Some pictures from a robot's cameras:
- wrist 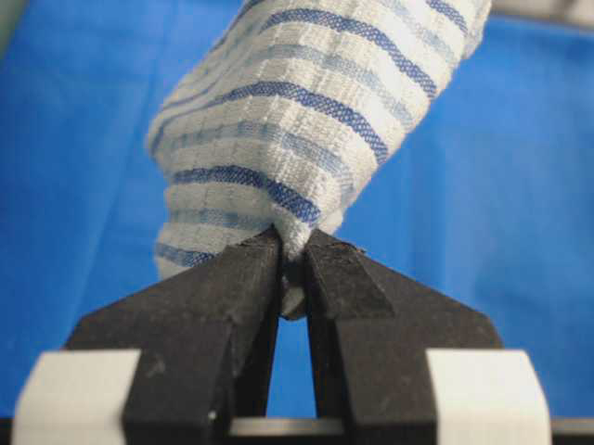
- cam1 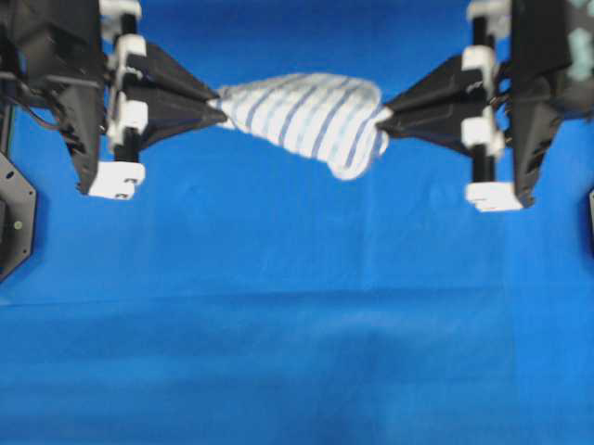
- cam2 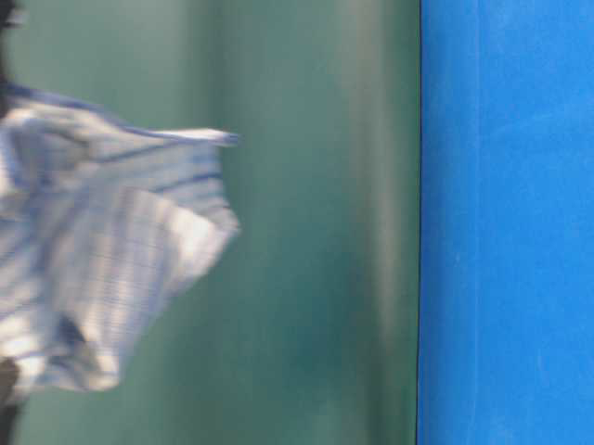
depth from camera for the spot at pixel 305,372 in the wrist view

approximately 47.2 centimeters

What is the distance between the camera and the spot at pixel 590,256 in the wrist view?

approximately 55.6 centimeters

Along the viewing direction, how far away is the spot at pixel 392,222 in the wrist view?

approximately 55.4 centimeters

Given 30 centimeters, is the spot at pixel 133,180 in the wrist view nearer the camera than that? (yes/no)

no

